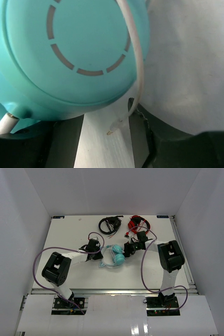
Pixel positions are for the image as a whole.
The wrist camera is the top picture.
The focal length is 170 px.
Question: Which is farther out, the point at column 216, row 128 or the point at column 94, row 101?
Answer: the point at column 216, row 128

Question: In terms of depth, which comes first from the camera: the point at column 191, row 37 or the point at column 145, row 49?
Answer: the point at column 145, row 49

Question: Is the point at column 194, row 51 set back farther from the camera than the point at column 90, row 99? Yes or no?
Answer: yes

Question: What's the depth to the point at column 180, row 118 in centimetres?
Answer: around 12.0 centimetres

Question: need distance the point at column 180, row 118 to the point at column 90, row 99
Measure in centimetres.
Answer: around 7.6 centimetres

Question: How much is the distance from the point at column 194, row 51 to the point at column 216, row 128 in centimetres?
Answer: around 5.3 centimetres

